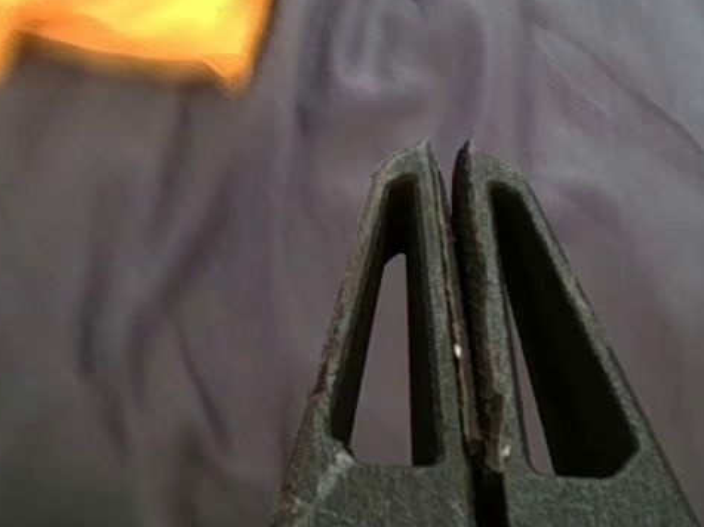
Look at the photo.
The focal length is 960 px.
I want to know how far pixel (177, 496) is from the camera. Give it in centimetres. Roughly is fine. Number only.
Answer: 34
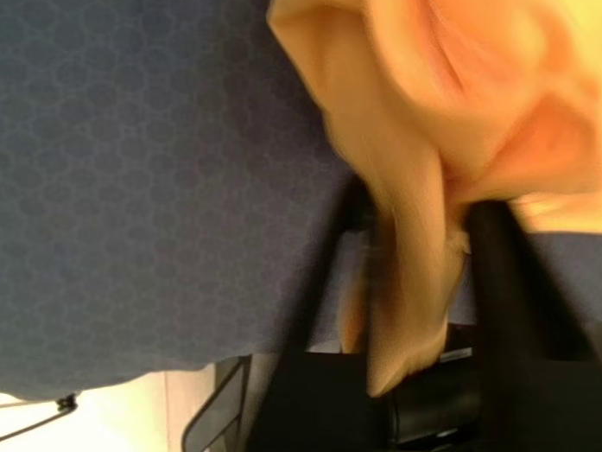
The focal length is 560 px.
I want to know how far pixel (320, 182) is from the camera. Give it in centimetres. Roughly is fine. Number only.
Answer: 17
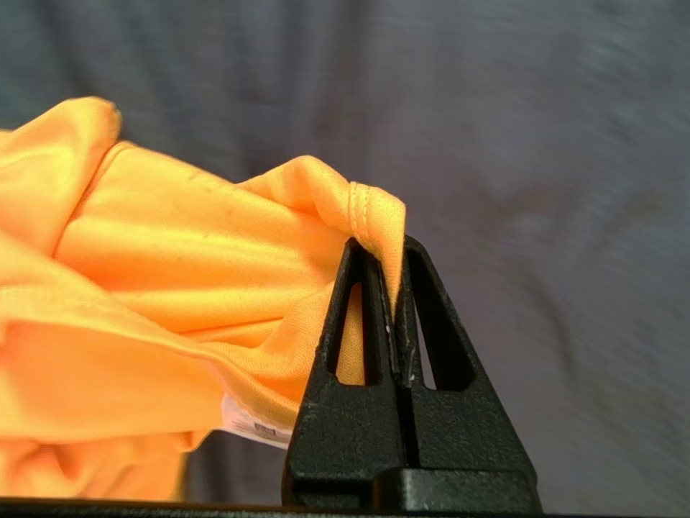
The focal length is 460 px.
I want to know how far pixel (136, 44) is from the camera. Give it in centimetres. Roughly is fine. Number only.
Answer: 22
